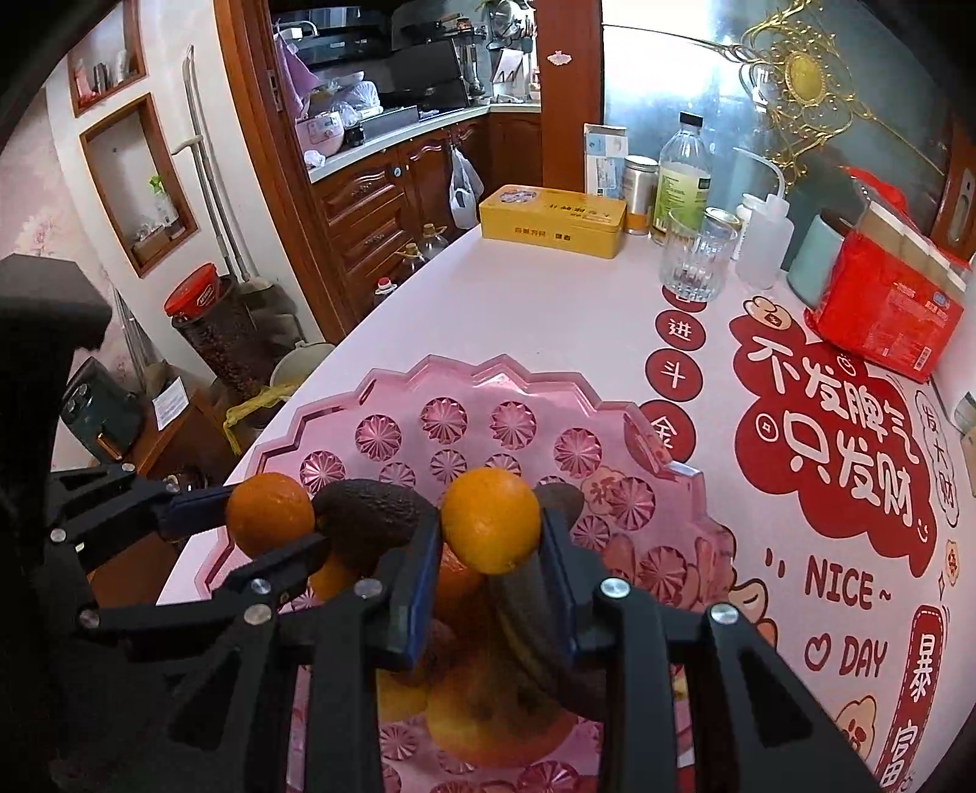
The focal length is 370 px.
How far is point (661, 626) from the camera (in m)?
0.063
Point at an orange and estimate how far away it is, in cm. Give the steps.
Location: (489, 510)
Edge pixels: (491, 468), (491, 574)
Size in pixels = 574 - 468 = 106 px
True size: about 3.3 cm
Distance from the camera = focal length * true size / size in pixels = 370 * 3.3 / 106 = 11.5 cm
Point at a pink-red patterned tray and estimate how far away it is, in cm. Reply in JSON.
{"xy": [425, 425], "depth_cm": 22.9}
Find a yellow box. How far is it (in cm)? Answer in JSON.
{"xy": [537, 216], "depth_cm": 41.0}
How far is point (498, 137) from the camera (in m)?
1.580
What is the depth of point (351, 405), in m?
0.220
